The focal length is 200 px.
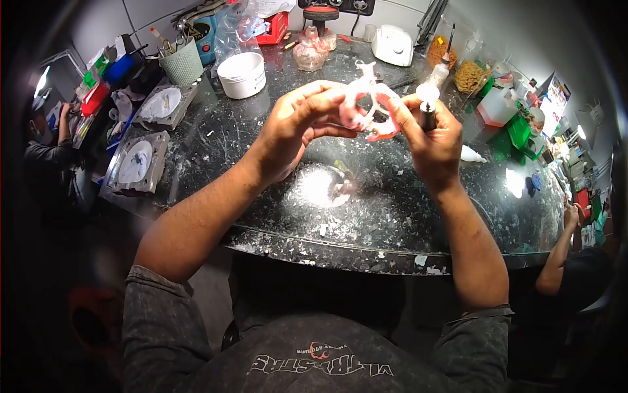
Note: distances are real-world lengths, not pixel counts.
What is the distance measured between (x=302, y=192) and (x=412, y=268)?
7.68 inches

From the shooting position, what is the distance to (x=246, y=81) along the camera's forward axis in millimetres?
314

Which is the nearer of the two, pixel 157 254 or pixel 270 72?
pixel 157 254

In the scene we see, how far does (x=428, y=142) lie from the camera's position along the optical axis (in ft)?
0.630

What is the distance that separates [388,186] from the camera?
296mm

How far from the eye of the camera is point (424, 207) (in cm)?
28.9

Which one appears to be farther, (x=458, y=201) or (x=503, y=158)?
(x=503, y=158)

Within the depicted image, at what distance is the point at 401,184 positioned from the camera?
299mm

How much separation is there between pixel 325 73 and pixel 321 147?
20.0 cm

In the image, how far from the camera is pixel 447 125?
17.5cm

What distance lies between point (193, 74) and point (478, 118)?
28.87 inches

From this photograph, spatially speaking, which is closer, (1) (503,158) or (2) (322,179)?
(2) (322,179)

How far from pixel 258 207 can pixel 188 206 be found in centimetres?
10.0

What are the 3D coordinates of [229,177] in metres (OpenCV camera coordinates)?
(-0.098, -0.016, 0.204)

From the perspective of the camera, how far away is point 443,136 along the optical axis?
0.590 ft

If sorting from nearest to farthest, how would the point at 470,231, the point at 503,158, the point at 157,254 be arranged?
1. the point at 157,254
2. the point at 470,231
3. the point at 503,158

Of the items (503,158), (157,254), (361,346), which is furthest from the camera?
(503,158)

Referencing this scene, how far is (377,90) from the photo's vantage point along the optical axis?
20.3 centimetres

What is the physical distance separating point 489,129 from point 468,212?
0.383 meters

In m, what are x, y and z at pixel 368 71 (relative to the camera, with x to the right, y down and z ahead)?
(0.054, -0.135, 0.192)

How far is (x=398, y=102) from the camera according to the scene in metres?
0.200

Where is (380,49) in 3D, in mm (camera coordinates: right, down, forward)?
(156, -364, 402)

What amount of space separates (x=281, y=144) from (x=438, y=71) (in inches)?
16.63
